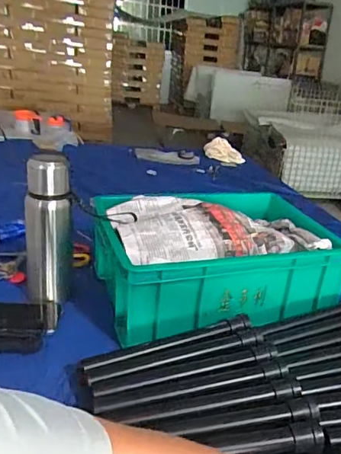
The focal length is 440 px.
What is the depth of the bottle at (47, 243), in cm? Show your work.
Endpoints: (47, 153), (50, 333)
True size ≈ 29.1 cm
Apparent size = √((50 − 47)² + (333 − 153)²) = 180 px
Depth = focal length × true size ÷ apparent size = 440 × 29.1 ÷ 180 = 71.1 cm
